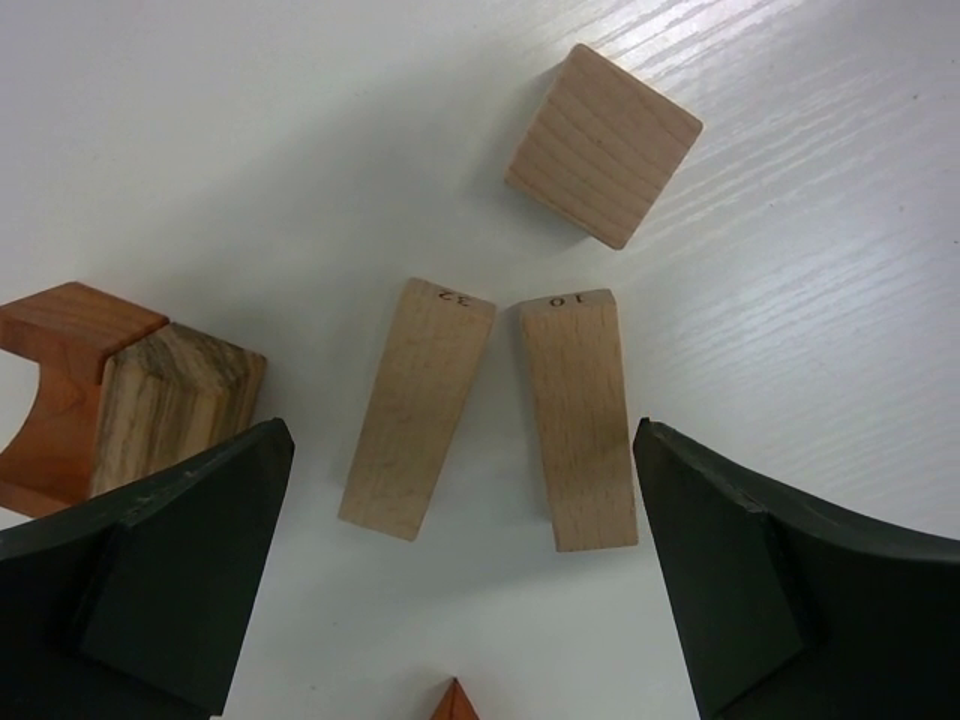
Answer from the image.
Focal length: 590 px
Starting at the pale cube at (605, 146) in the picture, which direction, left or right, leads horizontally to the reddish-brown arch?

Left.

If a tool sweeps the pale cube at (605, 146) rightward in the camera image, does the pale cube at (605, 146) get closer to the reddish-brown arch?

No.

